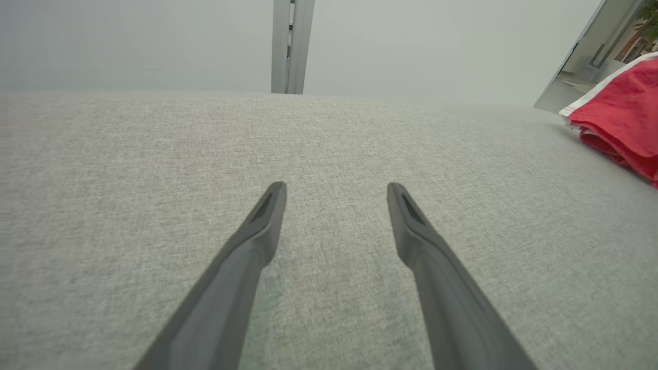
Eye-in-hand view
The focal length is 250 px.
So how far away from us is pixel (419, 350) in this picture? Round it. The z-distance from the camera to pixel (419, 350) is 10 cm.
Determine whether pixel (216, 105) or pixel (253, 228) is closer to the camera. In the comparison between pixel (216, 105) and pixel (253, 228), the closer to the camera is pixel (253, 228).
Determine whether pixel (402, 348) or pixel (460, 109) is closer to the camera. Of pixel (402, 348) and pixel (460, 109), the camera is closer to pixel (402, 348).
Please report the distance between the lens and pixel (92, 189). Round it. In this image, the depth of pixel (92, 189) is roughly 12 cm.
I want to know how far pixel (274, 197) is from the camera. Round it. The distance from the camera to pixel (274, 197) is 9 cm.
